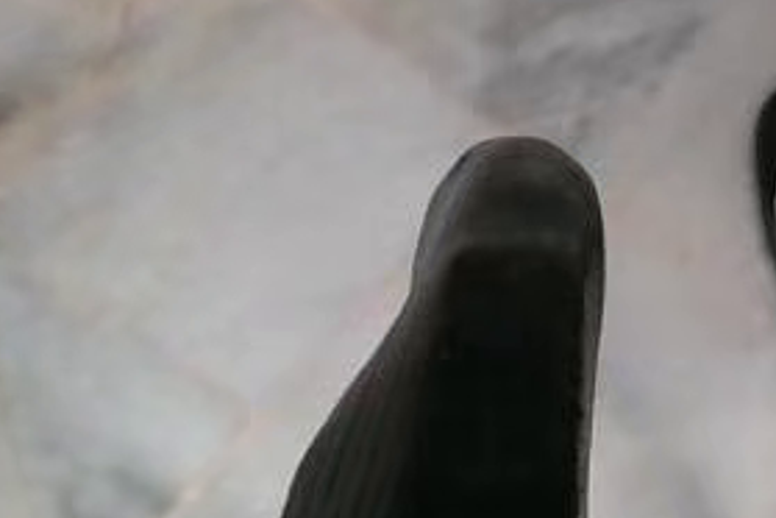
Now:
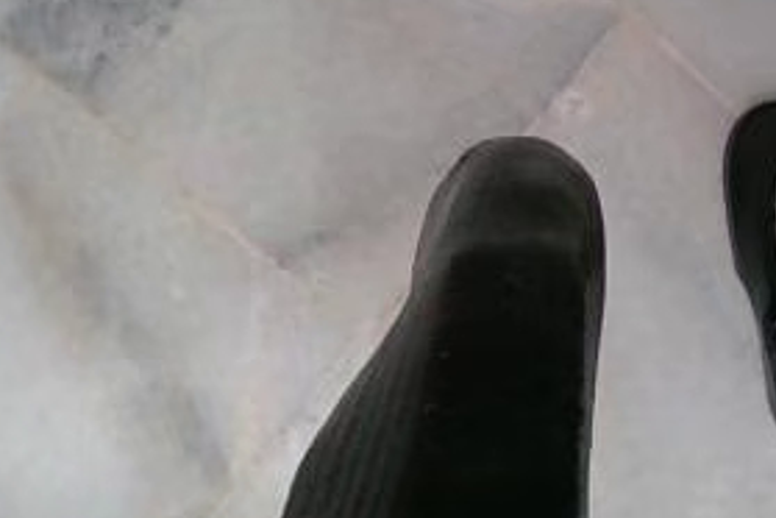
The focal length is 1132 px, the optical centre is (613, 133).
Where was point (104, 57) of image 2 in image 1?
[589, 120]
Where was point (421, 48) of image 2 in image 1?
out of view
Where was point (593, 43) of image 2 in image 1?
out of view
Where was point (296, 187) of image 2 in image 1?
out of view
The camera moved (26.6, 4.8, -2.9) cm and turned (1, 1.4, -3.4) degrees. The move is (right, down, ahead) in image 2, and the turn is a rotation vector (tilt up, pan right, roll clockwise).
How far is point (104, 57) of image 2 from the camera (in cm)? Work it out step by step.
Same point in image 1: (589, 120)
Lens distortion: small
With the camera's turn undone = (589, 120) rotated by (-1, -1.4, 3.4) degrees = (562, 138)
Parallax in x = 562 − 104 = 458 px
Pixels from centre = 562 − 613 = -51 px
Depth = (focal length × move right − pixels from centre × move ahead) ÷ parallax = (1132 × 26.6 − (-51) × (-2.9)) ÷ 458 = (30111.2 − 147.9) ÷ 458 = 29963.3 ÷ 458 = 65.4 cm
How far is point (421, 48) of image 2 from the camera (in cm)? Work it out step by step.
Same point in image 1: out of view, so can't triangulate
Depth ≈ 63.6 cm
